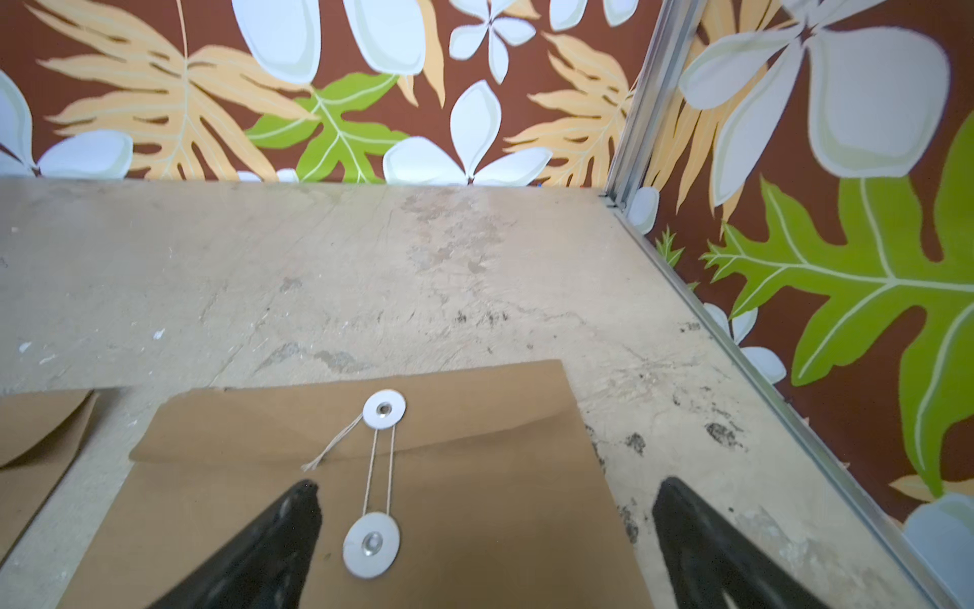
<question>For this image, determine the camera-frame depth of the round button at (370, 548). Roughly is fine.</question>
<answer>around 0.16 m</answer>
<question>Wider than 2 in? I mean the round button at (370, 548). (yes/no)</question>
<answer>no</answer>
